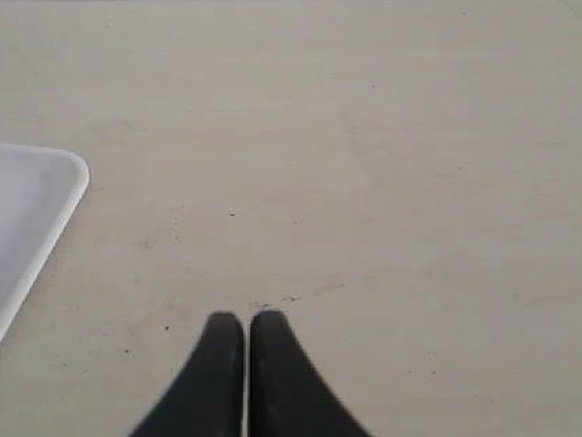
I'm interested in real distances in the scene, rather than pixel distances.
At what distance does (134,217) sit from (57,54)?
22.1cm

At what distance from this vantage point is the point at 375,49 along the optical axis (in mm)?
568

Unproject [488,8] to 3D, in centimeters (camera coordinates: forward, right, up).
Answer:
(64.1, 18.5, 19.7)

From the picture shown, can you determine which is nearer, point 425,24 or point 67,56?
point 67,56

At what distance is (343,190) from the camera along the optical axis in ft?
1.37

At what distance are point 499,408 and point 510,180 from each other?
0.17m

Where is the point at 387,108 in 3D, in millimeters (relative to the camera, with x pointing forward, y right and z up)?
(495, 70, 80)

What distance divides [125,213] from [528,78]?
1.099 ft

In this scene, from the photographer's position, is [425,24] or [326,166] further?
[425,24]

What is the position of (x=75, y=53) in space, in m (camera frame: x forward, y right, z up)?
(0.540, -0.175, 0.134)

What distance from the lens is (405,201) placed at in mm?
413

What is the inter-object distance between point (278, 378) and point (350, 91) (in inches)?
17.14

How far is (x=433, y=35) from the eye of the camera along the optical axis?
591 mm

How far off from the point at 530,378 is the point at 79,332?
0.683 ft

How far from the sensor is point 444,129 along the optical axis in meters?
0.47

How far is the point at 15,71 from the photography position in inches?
20.17

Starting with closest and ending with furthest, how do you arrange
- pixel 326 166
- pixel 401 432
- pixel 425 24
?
pixel 401 432 → pixel 326 166 → pixel 425 24

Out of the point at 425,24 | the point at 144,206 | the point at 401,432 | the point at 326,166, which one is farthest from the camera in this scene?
the point at 425,24

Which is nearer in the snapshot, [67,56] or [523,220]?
[523,220]

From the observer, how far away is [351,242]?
1.253 feet

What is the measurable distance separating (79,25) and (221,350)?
0.54 m

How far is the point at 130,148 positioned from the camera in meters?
0.44

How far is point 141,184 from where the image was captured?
41.2 centimetres
